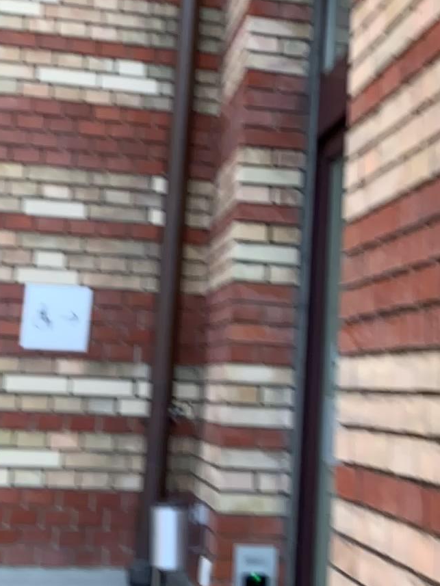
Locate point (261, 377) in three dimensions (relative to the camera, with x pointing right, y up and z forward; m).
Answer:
(0.14, -0.28, 3.80)

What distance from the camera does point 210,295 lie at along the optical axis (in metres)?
3.98

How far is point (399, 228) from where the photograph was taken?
1.97 meters

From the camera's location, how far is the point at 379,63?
2.17m

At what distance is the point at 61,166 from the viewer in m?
4.54

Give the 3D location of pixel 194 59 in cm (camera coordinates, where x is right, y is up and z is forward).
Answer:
(-11, 98, 456)

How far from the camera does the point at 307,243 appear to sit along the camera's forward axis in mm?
3955

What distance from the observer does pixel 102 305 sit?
4517 mm

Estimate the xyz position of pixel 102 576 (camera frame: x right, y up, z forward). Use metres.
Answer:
(-0.44, -1.08, 4.39)

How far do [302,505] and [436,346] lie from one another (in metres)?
2.15

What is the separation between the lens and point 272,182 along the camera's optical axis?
389 centimetres

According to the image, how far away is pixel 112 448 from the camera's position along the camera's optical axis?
4.49 metres

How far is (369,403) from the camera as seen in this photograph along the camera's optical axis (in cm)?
204
